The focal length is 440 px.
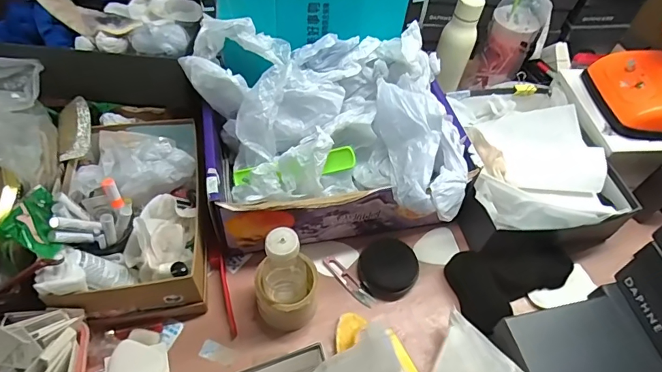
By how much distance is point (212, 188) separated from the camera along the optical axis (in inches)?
23.60

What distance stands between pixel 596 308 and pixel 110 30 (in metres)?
0.792

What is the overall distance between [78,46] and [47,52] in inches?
1.89

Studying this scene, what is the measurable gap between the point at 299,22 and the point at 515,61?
459 mm

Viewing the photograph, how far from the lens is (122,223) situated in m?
0.595

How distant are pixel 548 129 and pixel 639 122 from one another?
0.142 m

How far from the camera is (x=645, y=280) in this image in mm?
565

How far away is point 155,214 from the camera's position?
2.084 feet

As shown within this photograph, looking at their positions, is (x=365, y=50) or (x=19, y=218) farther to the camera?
(x=365, y=50)

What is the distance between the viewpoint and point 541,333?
55.6 centimetres

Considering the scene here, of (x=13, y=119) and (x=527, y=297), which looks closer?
(x=13, y=119)

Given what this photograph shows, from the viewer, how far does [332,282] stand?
0.687m

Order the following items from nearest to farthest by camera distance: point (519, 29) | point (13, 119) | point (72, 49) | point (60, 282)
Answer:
1. point (60, 282)
2. point (13, 119)
3. point (72, 49)
4. point (519, 29)

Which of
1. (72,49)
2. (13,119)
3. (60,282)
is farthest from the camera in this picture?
(72,49)

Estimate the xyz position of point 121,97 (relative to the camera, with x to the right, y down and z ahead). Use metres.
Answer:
(-0.344, -0.146, 0.722)

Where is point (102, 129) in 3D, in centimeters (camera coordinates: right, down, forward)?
(-37.0, -9.1, 71.2)

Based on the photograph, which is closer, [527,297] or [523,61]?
[527,297]

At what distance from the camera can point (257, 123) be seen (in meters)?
0.639

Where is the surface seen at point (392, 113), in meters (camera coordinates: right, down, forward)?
(0.087, -0.102, 0.620)

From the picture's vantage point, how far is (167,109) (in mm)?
726

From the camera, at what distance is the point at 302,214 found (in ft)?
2.078

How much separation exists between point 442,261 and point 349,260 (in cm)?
15.2

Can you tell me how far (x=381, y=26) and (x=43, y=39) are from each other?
0.526 m
